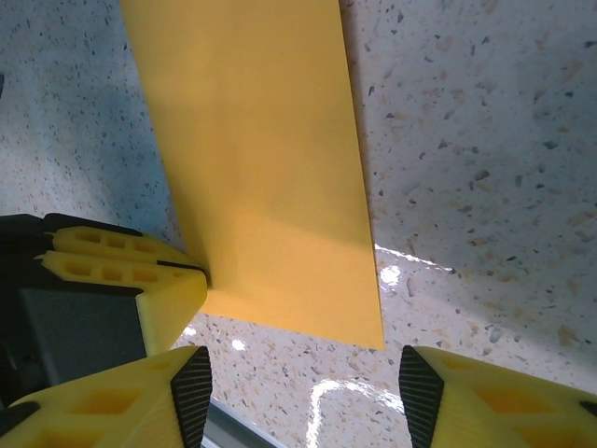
**Question:** Does the orange-yellow paper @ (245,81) lie left or right of the jaws?
**Answer:** left

**Question:** Report the depth value at the orange-yellow paper. (Unit: centimetres)
**Answer:** roughly 12.5 cm

